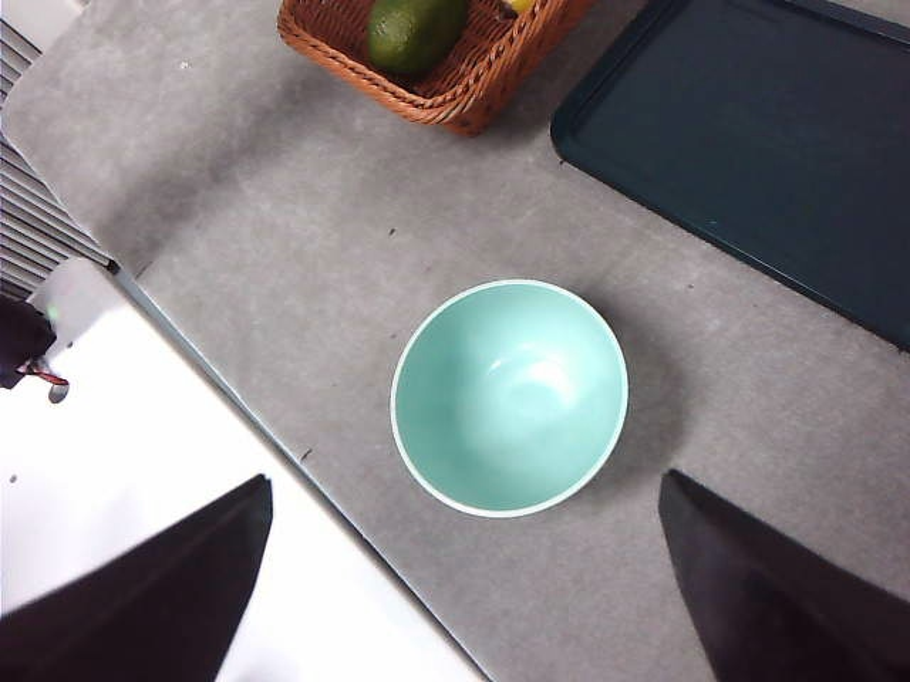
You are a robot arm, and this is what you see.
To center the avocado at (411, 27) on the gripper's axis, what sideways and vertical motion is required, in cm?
I'd say 3.6 centimetres left and 11.0 centimetres up.
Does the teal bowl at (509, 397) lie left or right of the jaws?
Right, that's it.
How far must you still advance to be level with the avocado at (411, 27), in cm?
35.8 centimetres or so.
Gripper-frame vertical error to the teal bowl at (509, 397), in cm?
It's 9.0 centimetres down in the gripper's frame.
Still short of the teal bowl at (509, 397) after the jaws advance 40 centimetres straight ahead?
No.
